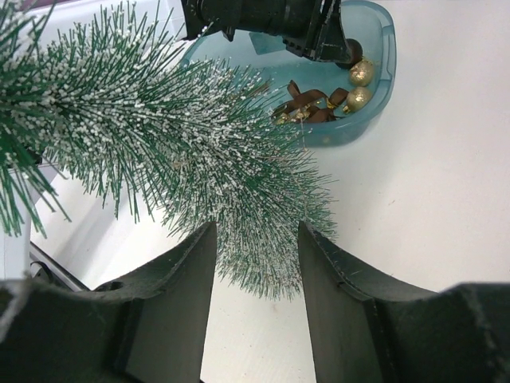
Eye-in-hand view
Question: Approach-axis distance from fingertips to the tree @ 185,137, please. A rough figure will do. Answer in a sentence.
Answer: Depth-wise, along the approach, the tree @ 185,137 lies in front of the fingers by 2 cm.

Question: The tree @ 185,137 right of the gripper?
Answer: no

